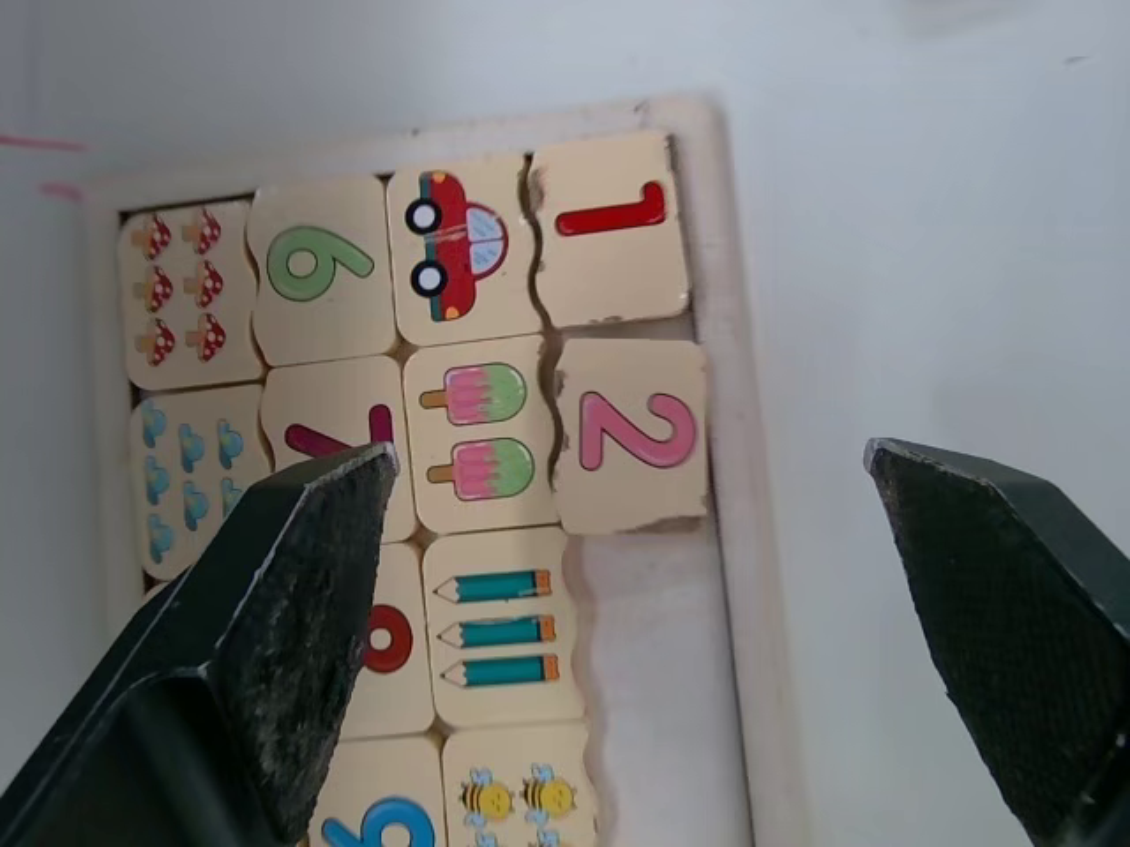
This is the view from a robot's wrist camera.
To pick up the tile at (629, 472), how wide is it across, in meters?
Best guess: 0.026 meters.
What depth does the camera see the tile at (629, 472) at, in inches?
Maybe 5.1 inches.
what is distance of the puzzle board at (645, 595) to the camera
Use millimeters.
It's about 131 millimeters away.
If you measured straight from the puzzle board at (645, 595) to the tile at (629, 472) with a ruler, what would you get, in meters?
Just about 0.024 meters.
